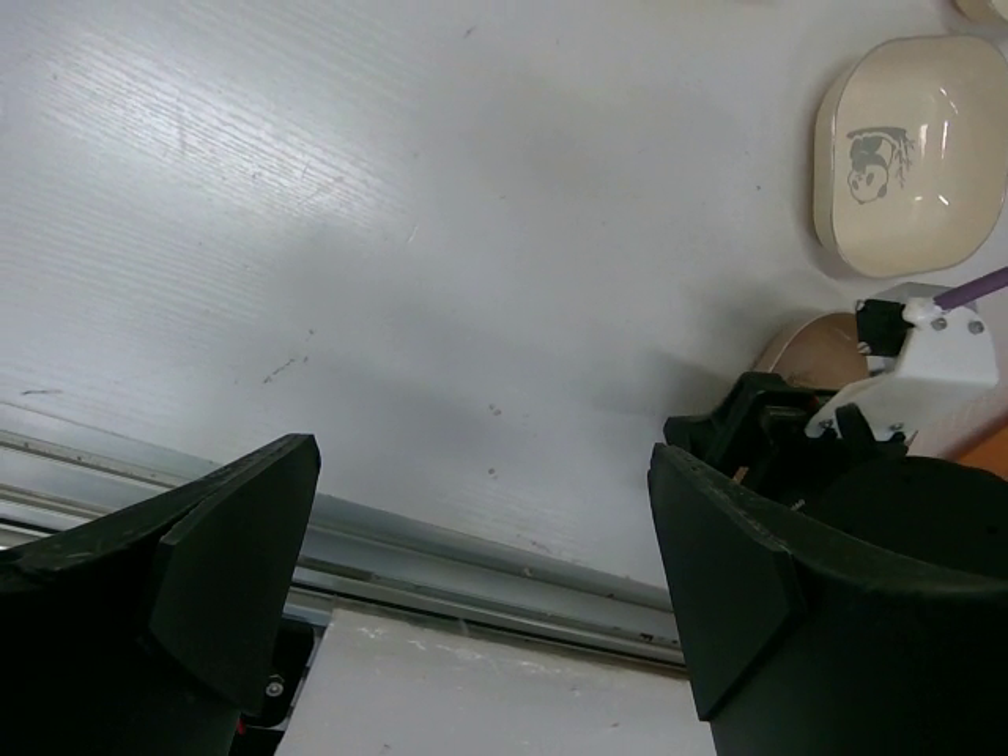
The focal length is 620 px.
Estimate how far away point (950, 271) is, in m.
0.46
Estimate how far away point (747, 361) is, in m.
0.43
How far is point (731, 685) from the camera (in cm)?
9.4
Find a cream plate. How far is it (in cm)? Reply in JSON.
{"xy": [911, 126], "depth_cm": 41.9}
